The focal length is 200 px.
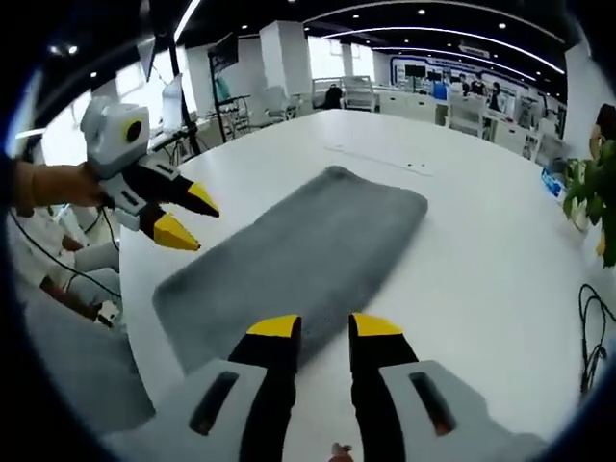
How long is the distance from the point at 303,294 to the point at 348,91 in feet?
9.976

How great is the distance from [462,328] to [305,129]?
0.763 meters

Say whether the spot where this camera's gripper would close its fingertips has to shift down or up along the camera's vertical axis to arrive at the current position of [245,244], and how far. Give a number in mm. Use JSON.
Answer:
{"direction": "up", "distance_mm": 27}

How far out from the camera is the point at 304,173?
1.342ft

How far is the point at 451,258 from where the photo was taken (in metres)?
0.210

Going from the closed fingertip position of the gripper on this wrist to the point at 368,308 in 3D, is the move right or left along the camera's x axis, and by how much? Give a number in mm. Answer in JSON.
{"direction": "right", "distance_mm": 37}

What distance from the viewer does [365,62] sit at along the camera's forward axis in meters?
4.994

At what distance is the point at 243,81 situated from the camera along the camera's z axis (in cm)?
374.1

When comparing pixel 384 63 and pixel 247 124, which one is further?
pixel 384 63

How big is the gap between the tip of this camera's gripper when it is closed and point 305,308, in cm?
6.7

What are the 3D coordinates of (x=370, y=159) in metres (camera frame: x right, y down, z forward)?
(0.119, -0.150, 0.444)

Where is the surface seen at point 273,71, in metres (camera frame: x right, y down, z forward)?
(-0.975, -3.330, 3.451)

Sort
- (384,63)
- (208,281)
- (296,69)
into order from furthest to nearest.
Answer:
(384,63) → (296,69) → (208,281)

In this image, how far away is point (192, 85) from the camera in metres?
3.056

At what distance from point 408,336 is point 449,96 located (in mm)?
3037

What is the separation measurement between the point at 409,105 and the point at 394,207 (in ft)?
8.501

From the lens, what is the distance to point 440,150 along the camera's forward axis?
0.482 m

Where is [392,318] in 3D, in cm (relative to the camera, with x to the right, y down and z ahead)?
(7.0, 8.9, 16.9)

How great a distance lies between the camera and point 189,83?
295.6 cm

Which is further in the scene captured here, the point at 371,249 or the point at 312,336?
the point at 371,249

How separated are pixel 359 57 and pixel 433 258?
7.198m

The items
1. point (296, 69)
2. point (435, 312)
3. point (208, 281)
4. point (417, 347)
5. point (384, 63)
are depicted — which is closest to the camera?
point (417, 347)

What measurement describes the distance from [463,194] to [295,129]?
640 millimetres

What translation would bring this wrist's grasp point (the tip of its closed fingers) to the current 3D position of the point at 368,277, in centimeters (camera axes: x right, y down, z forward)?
(4.1, 0.2, 7.9)

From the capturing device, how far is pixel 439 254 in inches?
8.59

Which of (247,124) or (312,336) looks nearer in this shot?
(312,336)

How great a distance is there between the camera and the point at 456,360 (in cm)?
12.0
